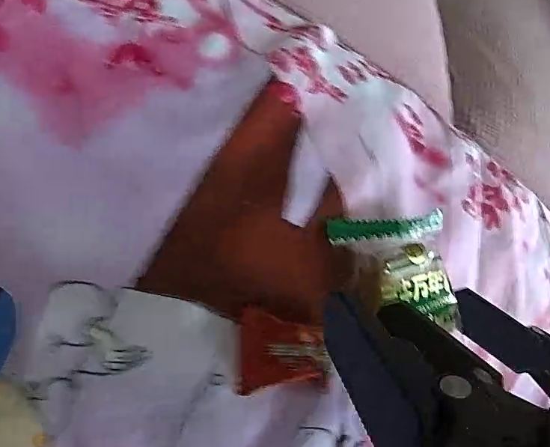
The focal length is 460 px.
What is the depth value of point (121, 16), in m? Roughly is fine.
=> 0.17
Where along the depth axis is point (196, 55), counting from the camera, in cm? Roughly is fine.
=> 19
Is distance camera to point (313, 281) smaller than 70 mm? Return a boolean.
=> false
